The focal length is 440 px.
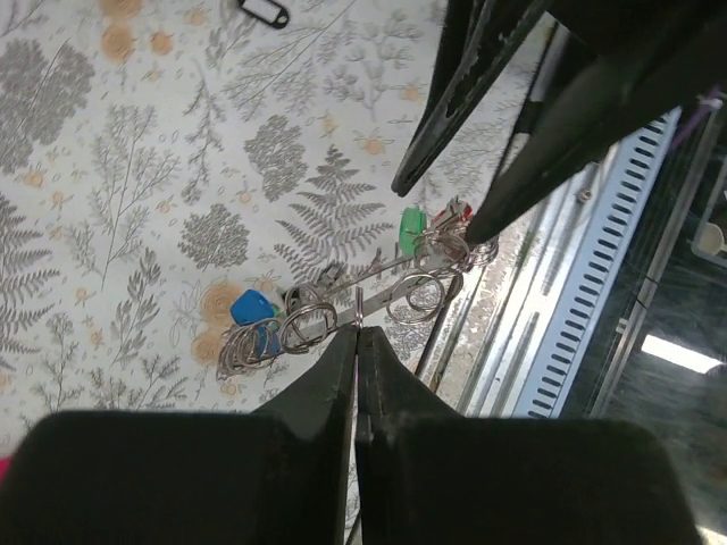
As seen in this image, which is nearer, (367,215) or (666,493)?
(666,493)

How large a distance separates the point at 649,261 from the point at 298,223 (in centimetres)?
31.7

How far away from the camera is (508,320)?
1.293ft

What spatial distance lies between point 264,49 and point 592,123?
0.361m

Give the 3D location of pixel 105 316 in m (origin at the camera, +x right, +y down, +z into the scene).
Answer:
(-0.234, 0.034, 0.392)

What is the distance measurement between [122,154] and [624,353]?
48.4cm

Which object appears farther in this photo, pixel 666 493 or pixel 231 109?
pixel 231 109

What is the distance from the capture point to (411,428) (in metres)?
0.033

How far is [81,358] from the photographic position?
392 millimetres

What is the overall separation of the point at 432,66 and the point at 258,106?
0.158 m

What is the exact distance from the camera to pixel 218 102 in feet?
1.278

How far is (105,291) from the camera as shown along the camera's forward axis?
0.392m

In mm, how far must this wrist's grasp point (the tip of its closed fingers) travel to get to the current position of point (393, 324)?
247

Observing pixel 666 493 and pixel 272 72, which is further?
pixel 272 72

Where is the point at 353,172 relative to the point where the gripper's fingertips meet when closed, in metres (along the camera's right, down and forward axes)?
(-0.007, -0.113, 0.242)

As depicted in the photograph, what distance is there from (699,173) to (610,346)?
176 millimetres

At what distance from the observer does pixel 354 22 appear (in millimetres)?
389

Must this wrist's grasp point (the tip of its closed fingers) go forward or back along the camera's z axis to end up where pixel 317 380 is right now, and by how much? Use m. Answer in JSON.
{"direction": "back", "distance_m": 0.056}

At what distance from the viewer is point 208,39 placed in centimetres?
38.9

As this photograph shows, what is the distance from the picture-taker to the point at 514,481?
31 millimetres

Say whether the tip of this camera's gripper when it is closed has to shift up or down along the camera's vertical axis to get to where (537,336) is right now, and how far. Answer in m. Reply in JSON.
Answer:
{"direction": "down", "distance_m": 0.034}

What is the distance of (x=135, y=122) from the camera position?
38.9 cm

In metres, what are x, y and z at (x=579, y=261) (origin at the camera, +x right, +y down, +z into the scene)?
(0.191, -0.015, 0.394)

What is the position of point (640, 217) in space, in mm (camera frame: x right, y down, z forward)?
(246, -55, 393)

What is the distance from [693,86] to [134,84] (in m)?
0.424
